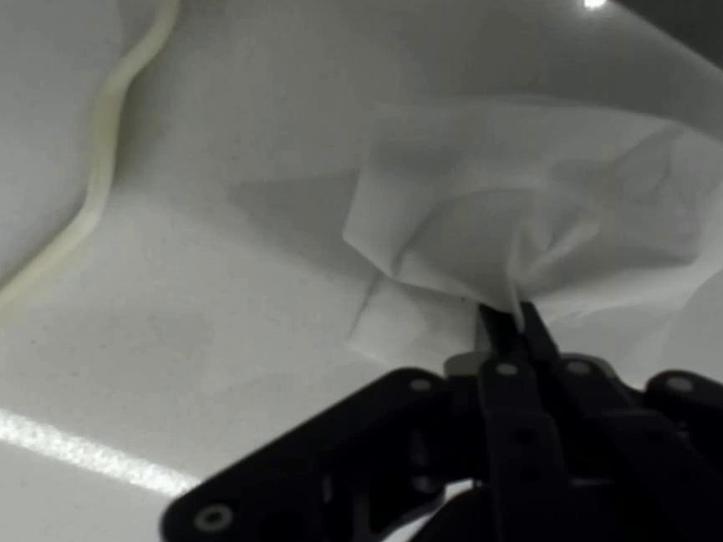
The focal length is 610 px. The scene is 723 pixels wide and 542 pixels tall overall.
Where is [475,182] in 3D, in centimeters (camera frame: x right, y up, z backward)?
(3.0, 2.3, -16.0)

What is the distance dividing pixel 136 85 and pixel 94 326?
0.061m

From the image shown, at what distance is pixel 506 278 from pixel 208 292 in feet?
0.257

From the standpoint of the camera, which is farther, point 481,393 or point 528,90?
point 528,90

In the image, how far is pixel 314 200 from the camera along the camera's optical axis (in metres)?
0.162

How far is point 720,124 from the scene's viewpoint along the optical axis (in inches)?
6.82

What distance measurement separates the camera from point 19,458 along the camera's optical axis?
0.164 meters

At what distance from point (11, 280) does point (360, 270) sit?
0.087 m

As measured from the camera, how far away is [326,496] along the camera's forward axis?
0.310ft

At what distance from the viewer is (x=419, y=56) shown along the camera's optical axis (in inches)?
6.26

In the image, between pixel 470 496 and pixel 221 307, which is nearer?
pixel 470 496

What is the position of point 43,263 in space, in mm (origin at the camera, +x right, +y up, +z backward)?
(-77, 2, -153)

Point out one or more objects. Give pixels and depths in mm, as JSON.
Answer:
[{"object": "off-white countertop", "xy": [254, 311], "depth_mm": 165}, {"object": "white crumpled napkin", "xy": [563, 178], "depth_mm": 159}]

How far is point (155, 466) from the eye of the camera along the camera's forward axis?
6.65 inches

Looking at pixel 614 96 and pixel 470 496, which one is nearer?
pixel 470 496

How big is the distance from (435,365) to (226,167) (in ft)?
0.259

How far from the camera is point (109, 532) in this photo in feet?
0.558

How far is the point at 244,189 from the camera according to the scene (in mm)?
159
